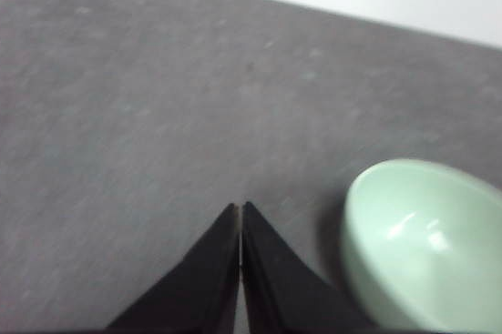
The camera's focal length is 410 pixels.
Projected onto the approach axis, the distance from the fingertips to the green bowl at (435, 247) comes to 14 cm.
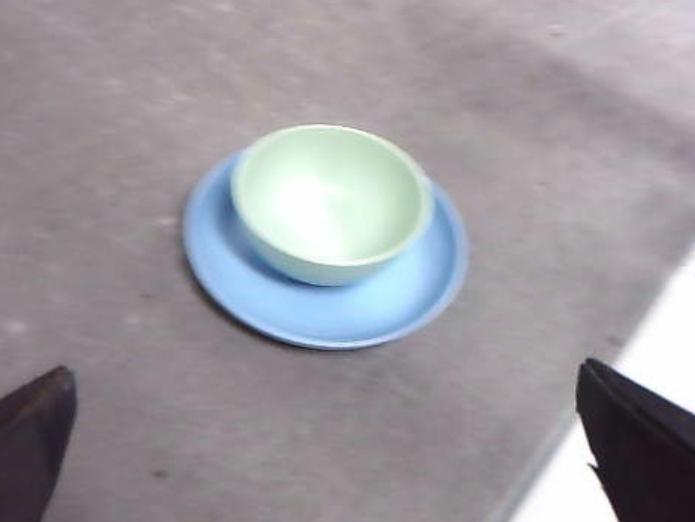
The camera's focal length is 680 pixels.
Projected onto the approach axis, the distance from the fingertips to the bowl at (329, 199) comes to 39 cm.
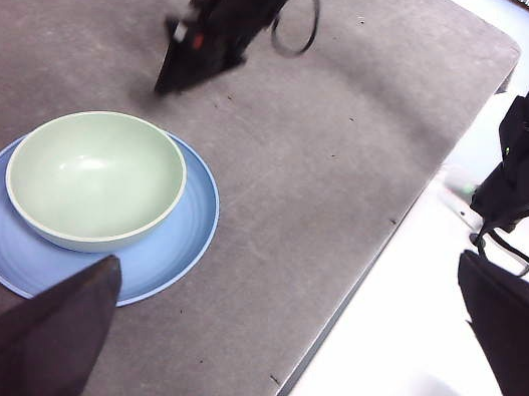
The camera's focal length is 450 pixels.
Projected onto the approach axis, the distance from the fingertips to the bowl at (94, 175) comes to 30 cm.
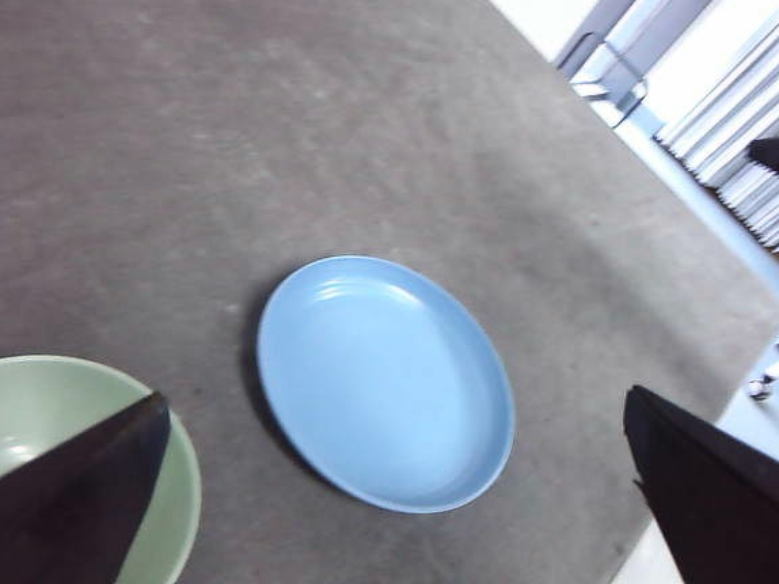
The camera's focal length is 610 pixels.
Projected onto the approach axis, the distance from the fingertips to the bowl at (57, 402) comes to 16 cm.
